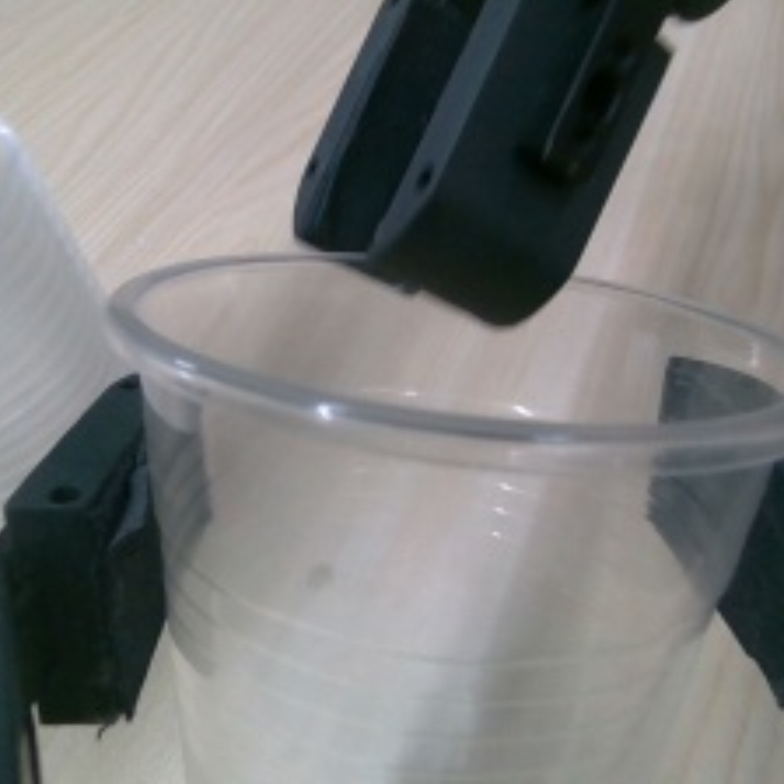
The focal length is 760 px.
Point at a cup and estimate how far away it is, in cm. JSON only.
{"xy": [456, 491], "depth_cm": 5.9}
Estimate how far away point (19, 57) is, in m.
0.437
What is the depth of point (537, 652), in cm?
6.5
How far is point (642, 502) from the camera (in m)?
0.063
